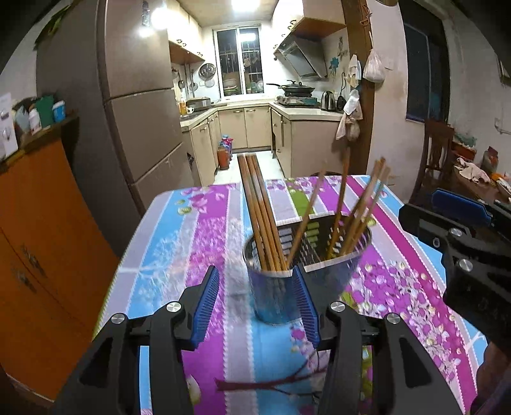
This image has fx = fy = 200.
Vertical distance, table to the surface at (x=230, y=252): 0.0 cm
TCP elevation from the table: 18.9 cm
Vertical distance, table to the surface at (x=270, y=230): 14.4 cm
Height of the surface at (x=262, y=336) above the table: 0.0 cm
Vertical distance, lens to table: 29.8 cm
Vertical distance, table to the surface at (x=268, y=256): 11.9 cm
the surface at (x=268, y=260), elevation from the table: 11.5 cm
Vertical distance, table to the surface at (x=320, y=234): 10.8 cm
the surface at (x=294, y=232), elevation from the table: 12.5 cm
